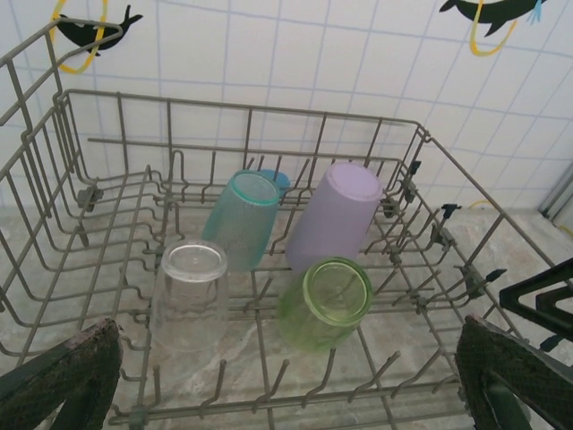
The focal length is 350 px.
Q: Estimate the distance from the camera to the light green cup at (324, 305). (Unit: centimetres)
A: around 31.5 cm
Q: Please estimate how far the teal cup at (240, 219) lies from the lavender cup at (333, 224). (Unit: centimetres)
A: around 9.5 cm
Q: depth of the lavender cup at (333, 224)
(Unit: centimetres)
A: around 35.7 cm
